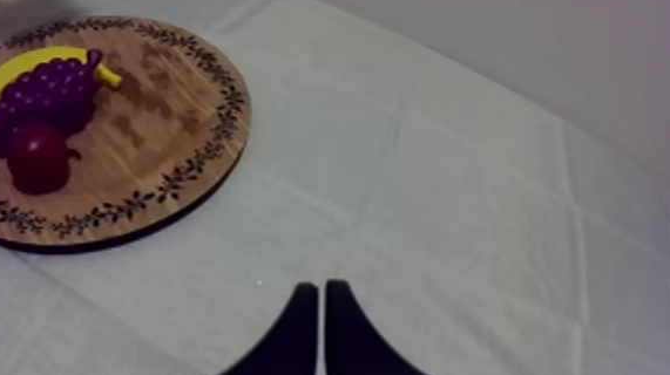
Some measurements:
Query: Using depth, how far is pixel (586, 349) from pixel (430, 159) in centimetres?
Result: 22.6 cm.
Query: what depth is pixel (74, 220) at
(Unit: centimetres)
Result: 26.9 cm.
Query: Where along the depth axis is pixel (430, 159), counting from the camera in centimetres?
Result: 42.7 cm.
Query: Is pixel (156, 367) out past 10 cm from the camera? Return a boolean.
Result: True
Query: Say how much deeper pixel (258, 125) sits than pixel (412, 350). (Unit: centimetres)
Result: 11.6 cm.
Query: Find which of pixel (232, 327) and pixel (586, 349) lies farther from the camera.
Result: Pixel (586, 349).
Query: I want to know how far pixel (74, 220) is from pixel (232, 327). (Unit: centimetres)
Result: 12.9 cm.
